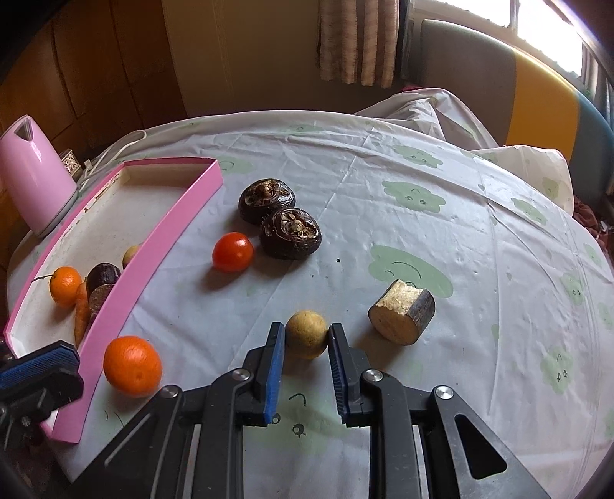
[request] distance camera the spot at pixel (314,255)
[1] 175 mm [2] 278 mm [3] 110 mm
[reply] [1] 175 mm
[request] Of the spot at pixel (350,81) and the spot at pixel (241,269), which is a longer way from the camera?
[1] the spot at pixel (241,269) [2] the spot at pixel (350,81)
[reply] [2] the spot at pixel (350,81)
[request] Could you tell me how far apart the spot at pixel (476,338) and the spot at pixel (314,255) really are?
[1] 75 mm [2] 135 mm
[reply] [2] 135 mm
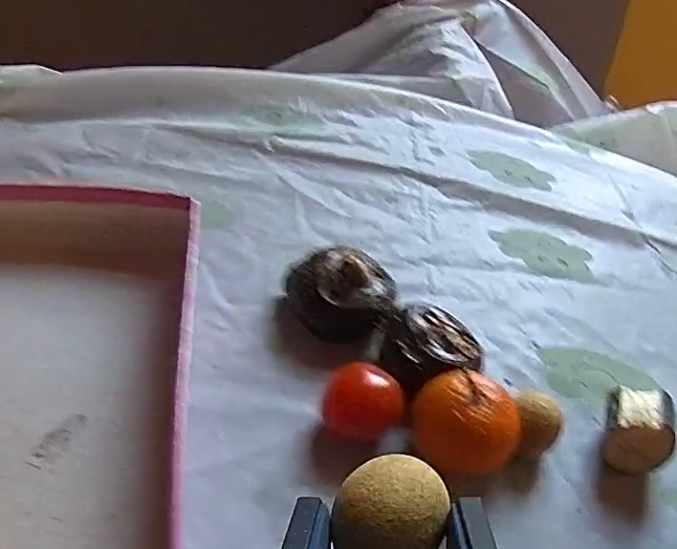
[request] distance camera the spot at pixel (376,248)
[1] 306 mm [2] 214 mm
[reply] [1] 306 mm
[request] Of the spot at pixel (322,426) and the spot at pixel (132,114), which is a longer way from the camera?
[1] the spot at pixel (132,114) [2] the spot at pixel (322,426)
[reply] [1] the spot at pixel (132,114)
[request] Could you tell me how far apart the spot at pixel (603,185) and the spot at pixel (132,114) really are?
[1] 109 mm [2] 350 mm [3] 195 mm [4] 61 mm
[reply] [2] 350 mm
